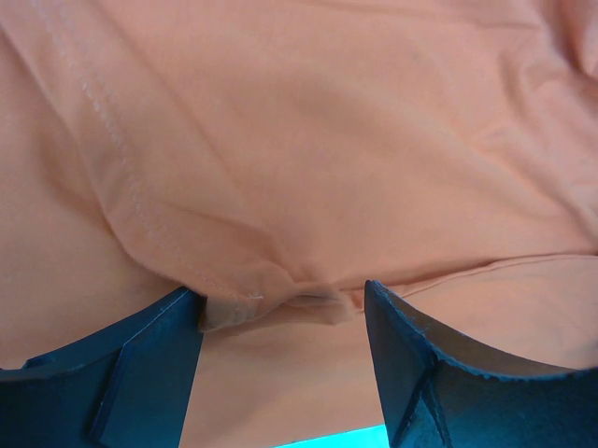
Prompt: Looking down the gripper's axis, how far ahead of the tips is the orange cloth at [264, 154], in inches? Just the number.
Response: 2.2

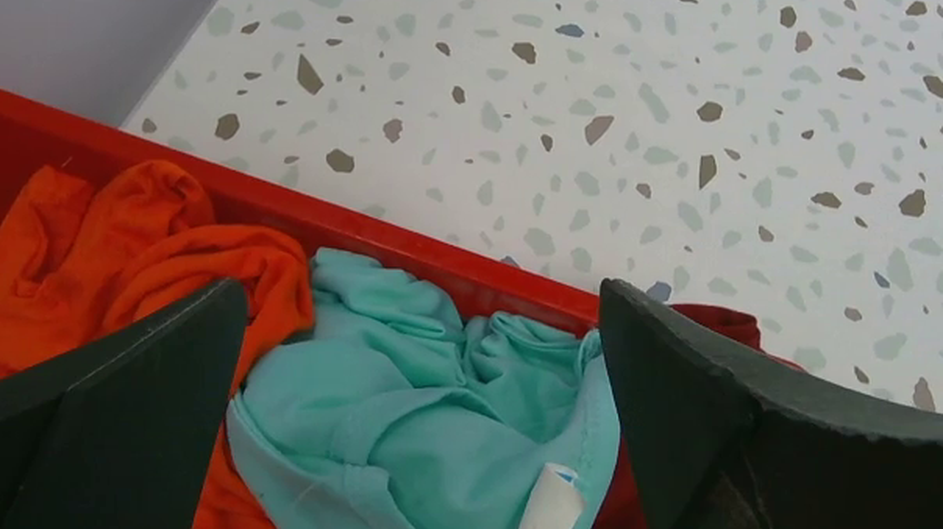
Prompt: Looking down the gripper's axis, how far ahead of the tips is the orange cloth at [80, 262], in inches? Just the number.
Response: 2.9

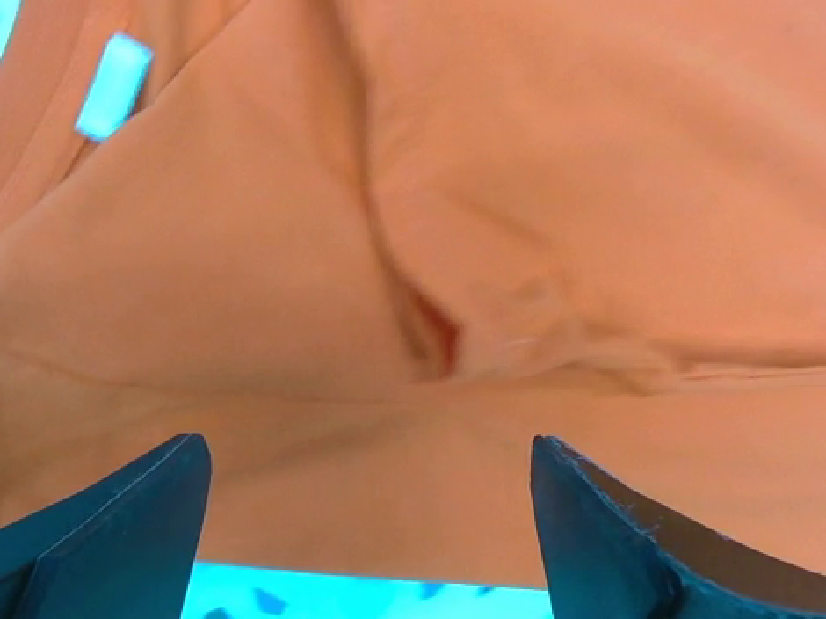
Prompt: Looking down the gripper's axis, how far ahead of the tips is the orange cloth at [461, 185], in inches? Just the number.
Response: 4.0

